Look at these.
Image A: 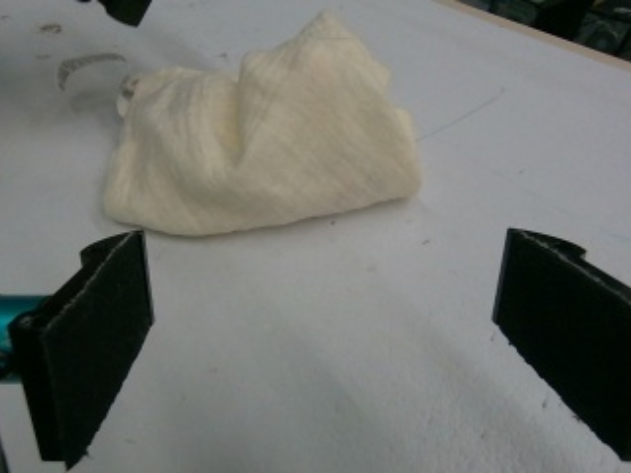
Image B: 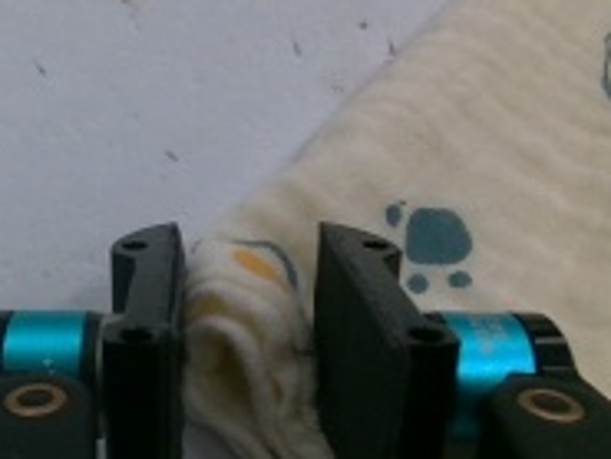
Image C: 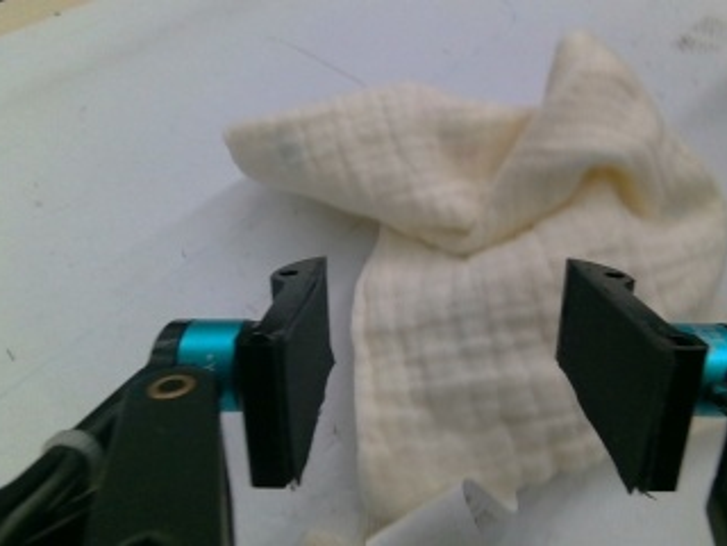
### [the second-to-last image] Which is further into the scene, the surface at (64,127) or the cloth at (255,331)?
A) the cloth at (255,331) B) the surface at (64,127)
B

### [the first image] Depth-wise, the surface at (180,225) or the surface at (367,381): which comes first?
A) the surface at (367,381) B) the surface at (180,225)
A

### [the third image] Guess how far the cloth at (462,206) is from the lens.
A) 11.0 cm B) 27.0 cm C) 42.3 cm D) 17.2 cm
D

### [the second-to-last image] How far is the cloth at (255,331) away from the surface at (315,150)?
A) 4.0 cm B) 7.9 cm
A

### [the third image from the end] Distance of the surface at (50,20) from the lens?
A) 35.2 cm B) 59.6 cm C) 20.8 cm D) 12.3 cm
A

